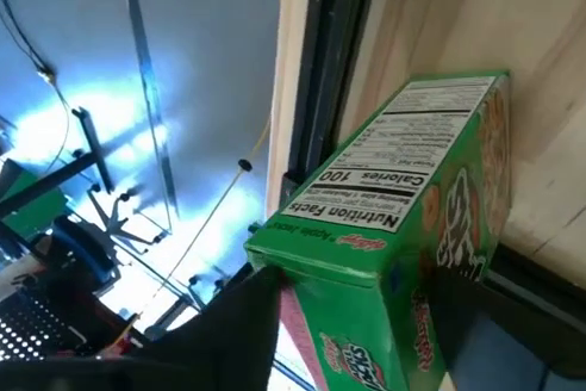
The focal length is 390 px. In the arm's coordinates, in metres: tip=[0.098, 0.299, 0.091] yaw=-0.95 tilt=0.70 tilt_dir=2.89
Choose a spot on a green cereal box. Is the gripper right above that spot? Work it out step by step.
Green cereal box: at (419, 215)
Spot straight below the gripper: (362, 285)
Error right in the picture ~ 0.009 m
Error up in the picture ~ 0.024 m
Picture right, in the arm's axes = (cos(yaw), sin(yaw)) = (cos(-0.95), sin(-0.95)) = (0.582, -0.813)
Picture up, in the arm's axes = (-sin(yaw), cos(yaw)) = (0.813, 0.582)
Move = error right * picture right + error up * picture up = 0.009 * (0.582, -0.813) + 0.024 * (0.813, 0.582) = (0.025, 0.007) m
New position = tip + move = (0.098, 0.299) + (0.025, 0.007) = (0.123, 0.306) m
Distance to move = sqrt(0.025**2 + 0.007**2) = 0.026 m
Lined up (within 0.02 m)? 0.026 >= 0.02, so no
